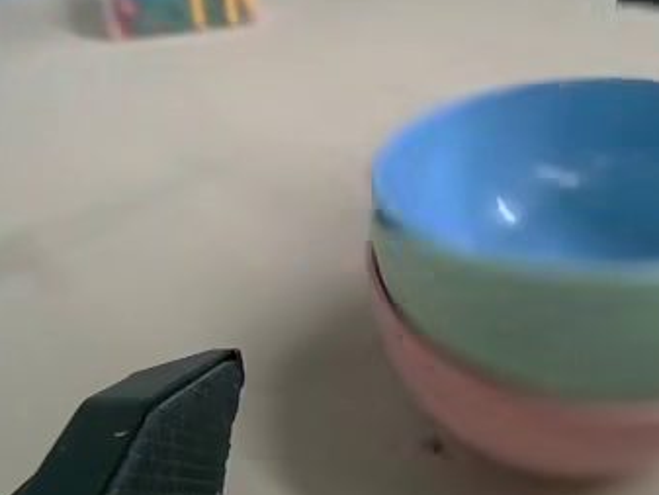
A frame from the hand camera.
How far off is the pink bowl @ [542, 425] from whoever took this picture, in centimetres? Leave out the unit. 20.6
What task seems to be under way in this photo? Stacking or unstacking bowls
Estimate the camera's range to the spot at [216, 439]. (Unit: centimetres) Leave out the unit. 9.4
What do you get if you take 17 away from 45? Twenty-eight (28)
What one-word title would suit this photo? Bowls
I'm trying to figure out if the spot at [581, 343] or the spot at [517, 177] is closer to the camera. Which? spot at [581, 343]
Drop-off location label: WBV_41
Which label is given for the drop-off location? The drop-off location label is WBV_41.
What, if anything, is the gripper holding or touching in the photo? The gripper doesn't appear to be holding or touching anything.
